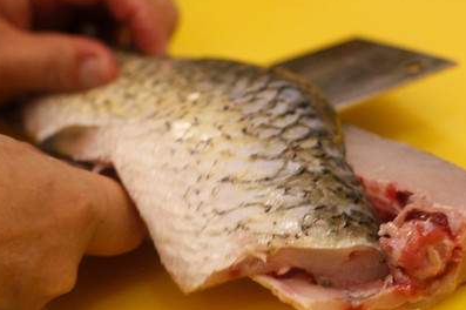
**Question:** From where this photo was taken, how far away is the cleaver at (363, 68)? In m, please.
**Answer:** It's about 0.653m away.

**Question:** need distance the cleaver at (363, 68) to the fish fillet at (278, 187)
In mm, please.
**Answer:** Around 157mm, point to point.

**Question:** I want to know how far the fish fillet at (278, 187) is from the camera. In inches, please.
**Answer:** The fish fillet at (278, 187) sits about 20.5in away.

